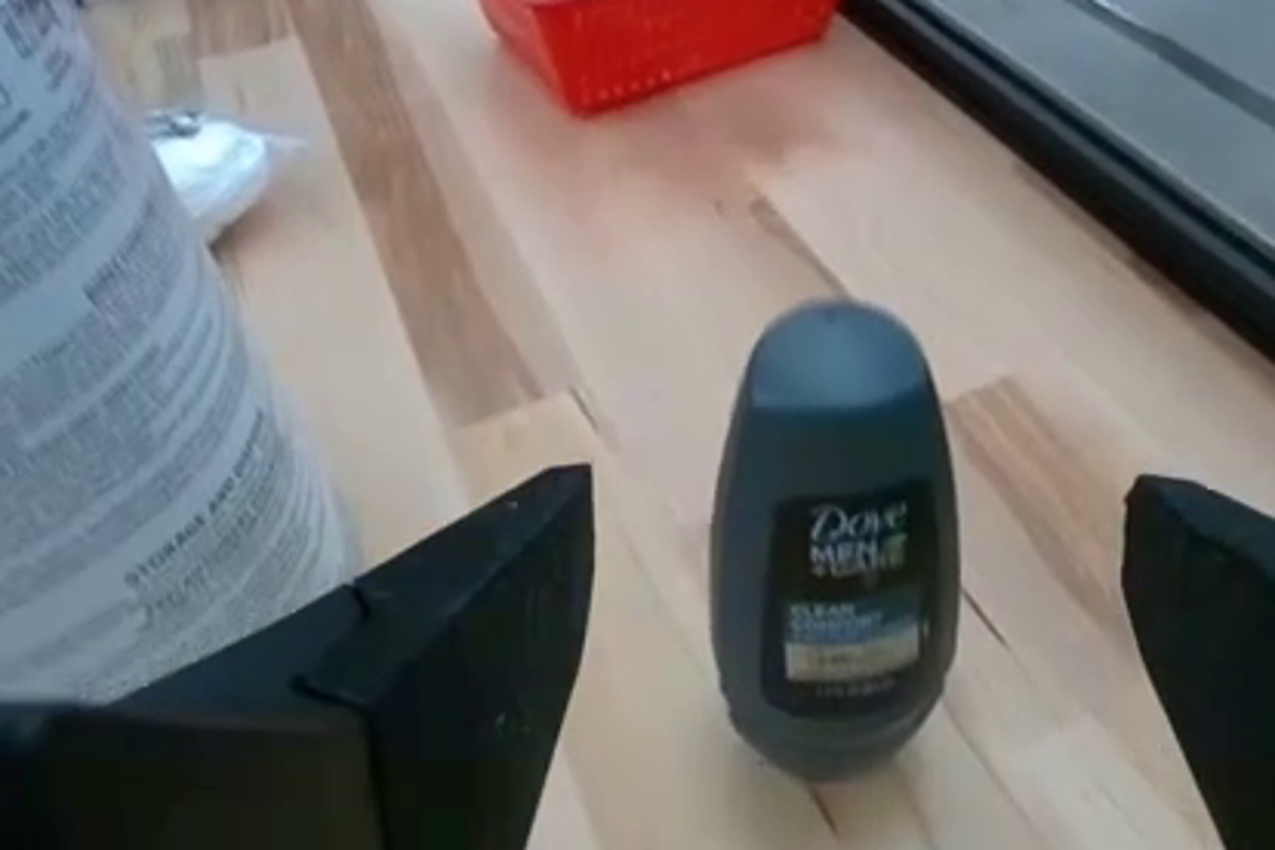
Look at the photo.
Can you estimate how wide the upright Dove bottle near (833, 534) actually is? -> 1.6 inches
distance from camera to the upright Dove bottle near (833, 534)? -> 6.2 inches
